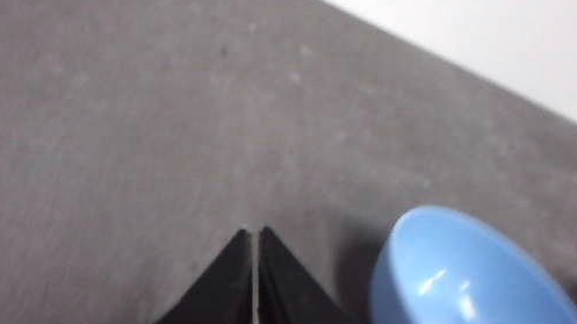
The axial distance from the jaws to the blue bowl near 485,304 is 16.4 centimeters.
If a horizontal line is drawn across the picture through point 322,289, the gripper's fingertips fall above it.
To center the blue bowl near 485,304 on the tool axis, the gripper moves 14.2 centimeters to the right and 15.4 centimeters down.
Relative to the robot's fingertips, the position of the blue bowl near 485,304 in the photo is lower.
